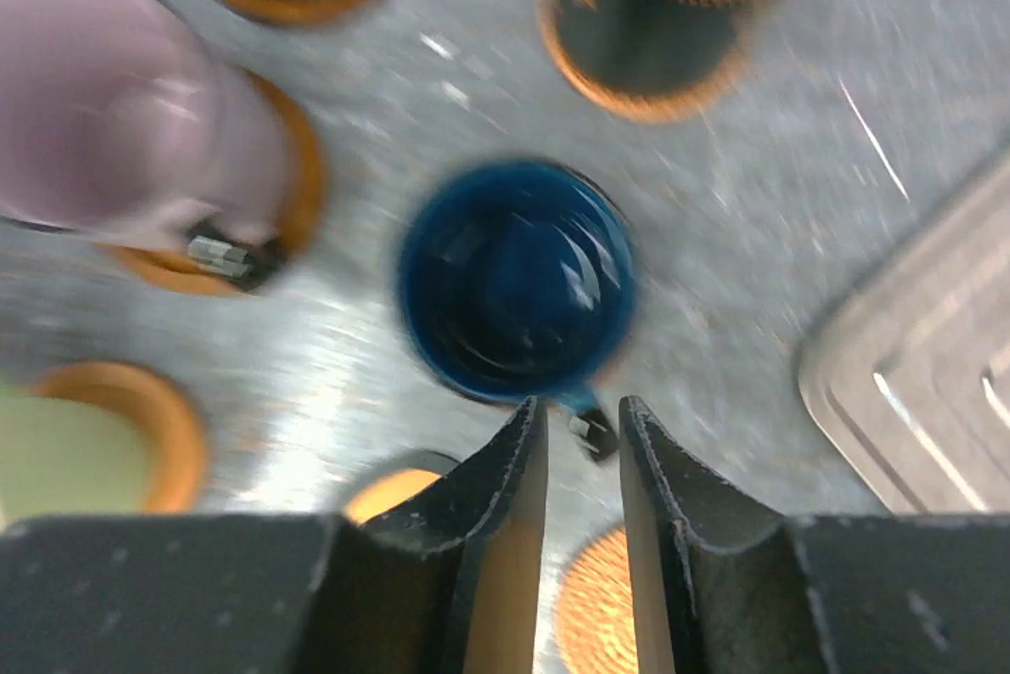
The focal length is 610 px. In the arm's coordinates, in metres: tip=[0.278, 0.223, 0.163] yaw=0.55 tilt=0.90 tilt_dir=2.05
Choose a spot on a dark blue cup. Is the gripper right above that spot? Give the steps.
Dark blue cup: at (515, 278)
Spot straight below the gripper: (569, 390)
Offset right in the picture ≈ -0.022 m
Offset up in the picture ≈ 0.049 m
Picture right, in the arm's axes = (cos(yaw), sin(yaw)) = (cos(0.55), sin(0.55)) = (0.853, 0.523)
Picture up, in the arm's axes = (-sin(yaw), cos(yaw)) = (-0.523, 0.853)
Move = offset right * picture right + offset up * picture up = -0.022 * (0.853, 0.523) + 0.049 * (-0.523, 0.853) = (-0.044, 0.030) m
Target = tip + move = (0.278, 0.223) + (-0.044, 0.030) = (0.234, 0.253) m
Length of the move = sqrt((-0.044)^2 + 0.030^2) = 0.053 m
Lined up (within 0.02 m)? 0.053 >= 0.02, so no
